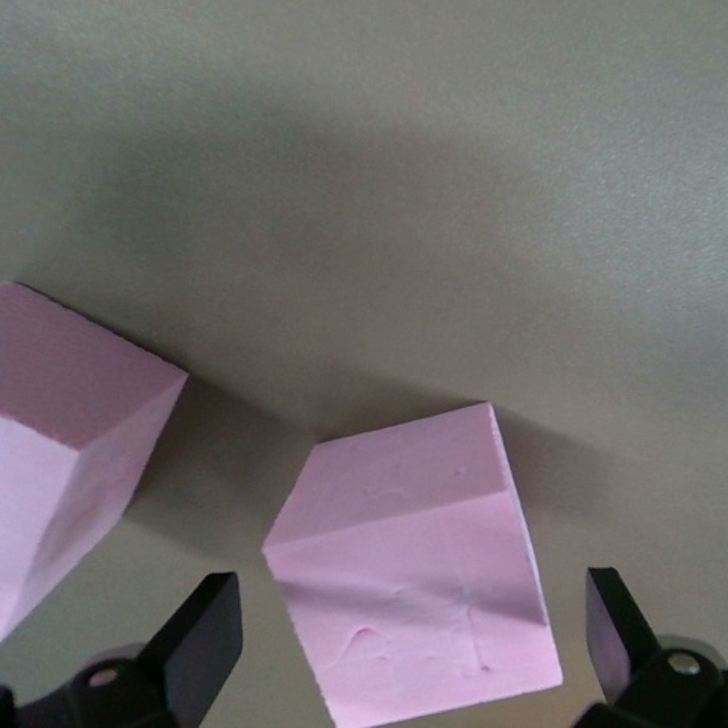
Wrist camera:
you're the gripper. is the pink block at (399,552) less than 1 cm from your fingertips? Nope.
